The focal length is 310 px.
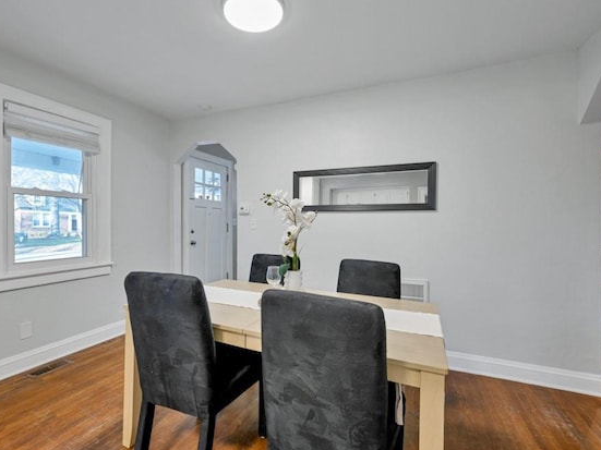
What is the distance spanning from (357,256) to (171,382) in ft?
6.13

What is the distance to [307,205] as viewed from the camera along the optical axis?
303 cm

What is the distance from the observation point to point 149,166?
3449 mm

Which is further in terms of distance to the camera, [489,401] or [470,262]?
[470,262]

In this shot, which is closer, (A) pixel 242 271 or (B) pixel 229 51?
(B) pixel 229 51

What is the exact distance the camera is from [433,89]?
2543 millimetres

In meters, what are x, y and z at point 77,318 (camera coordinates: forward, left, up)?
(2.76, 2.00, -0.84)

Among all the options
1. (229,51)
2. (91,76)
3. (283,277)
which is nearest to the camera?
(283,277)

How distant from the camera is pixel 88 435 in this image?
1.67 m

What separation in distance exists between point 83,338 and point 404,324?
2849 millimetres

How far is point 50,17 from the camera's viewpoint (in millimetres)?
1851

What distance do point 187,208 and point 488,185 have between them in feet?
10.6

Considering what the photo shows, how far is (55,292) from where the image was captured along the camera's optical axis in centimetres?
259

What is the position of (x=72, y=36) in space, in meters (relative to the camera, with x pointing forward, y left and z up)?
(2.03, 1.52, 1.26)

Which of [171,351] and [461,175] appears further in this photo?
[461,175]

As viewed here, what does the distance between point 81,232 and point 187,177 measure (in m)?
1.33

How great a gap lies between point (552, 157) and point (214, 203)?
12.6 ft

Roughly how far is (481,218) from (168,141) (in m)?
3.42

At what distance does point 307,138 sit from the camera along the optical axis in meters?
3.02

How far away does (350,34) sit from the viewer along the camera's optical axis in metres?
1.99

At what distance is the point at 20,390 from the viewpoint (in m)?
2.09

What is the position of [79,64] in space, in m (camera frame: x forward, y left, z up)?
(2.42, 1.75, 1.27)

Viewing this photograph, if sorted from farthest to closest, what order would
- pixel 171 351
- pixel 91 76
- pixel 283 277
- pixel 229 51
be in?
pixel 91 76
pixel 229 51
pixel 283 277
pixel 171 351
